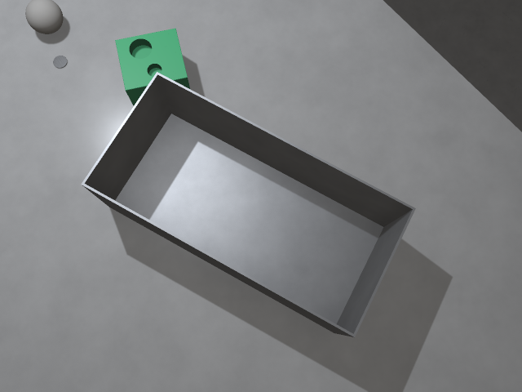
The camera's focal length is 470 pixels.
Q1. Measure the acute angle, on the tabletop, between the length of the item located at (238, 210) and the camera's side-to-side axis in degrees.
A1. 29°

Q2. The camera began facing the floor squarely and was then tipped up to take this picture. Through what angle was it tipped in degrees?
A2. 14°

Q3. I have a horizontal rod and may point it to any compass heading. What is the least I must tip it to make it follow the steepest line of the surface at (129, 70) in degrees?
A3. 0°

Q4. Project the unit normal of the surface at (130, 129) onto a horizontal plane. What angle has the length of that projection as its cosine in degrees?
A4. 0°

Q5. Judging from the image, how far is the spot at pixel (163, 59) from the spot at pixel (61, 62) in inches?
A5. 8 inches

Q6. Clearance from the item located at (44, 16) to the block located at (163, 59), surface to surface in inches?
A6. 5 inches

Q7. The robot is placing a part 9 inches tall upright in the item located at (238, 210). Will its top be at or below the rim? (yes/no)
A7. no

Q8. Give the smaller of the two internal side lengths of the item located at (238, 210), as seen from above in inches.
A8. 7 inches

